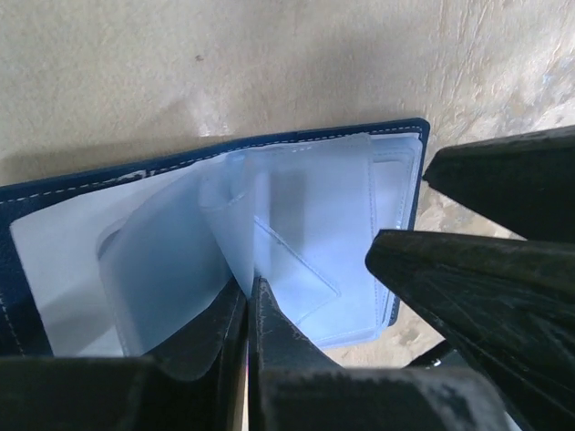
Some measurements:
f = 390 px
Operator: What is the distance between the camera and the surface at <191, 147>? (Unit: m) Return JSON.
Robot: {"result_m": 0.125}
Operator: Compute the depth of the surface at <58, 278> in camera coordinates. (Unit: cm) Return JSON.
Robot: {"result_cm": 12.2}
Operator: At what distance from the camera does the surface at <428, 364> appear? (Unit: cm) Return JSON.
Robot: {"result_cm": 24.6}
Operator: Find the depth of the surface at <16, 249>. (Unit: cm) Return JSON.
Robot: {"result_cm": 11.3}
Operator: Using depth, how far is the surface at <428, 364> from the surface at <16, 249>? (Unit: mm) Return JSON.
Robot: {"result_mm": 230}
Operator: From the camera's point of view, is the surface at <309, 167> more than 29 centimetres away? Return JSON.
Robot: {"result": false}
